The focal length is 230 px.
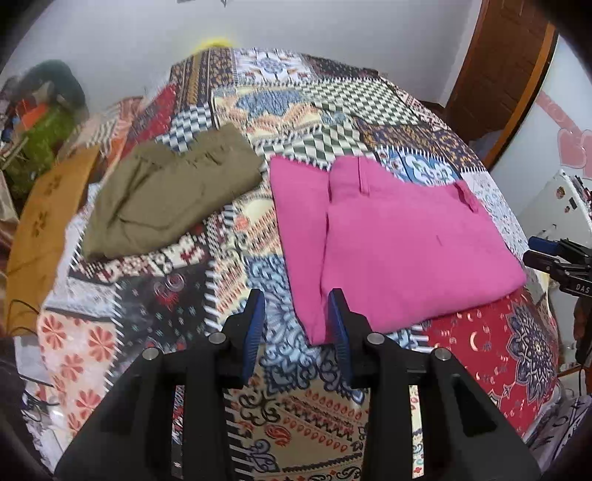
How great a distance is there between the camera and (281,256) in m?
0.185

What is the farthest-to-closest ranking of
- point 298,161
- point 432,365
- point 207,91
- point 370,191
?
point 207,91 > point 298,161 > point 370,191 > point 432,365

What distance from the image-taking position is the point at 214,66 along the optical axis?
1.407 ft

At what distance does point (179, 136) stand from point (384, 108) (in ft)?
1.409

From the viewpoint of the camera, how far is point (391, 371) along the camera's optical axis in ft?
0.198

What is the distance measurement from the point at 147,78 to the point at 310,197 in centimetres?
145.4

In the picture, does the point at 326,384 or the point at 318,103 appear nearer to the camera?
the point at 326,384

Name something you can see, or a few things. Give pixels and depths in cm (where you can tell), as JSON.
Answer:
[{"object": "patchwork bed cover", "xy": [289, 407], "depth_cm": 11.2}, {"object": "wooden door", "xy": [507, 56]}, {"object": "white case", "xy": [555, 207]}, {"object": "orange board", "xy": [41, 222]}, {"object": "pink pants", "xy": [400, 237], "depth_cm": 16.4}]

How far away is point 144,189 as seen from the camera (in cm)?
24.5

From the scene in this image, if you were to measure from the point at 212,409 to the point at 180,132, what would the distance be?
425 mm

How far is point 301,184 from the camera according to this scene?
0.208 m

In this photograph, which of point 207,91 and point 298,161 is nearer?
point 298,161

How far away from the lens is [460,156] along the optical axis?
1.114ft

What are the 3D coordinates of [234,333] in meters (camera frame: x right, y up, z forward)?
(-0.026, -0.039, 0.084)

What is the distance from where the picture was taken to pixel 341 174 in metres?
0.199

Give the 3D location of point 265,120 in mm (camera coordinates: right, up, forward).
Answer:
(-53, 194, 336)

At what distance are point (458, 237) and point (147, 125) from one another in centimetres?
56.8

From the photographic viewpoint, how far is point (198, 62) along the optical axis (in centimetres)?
43.3
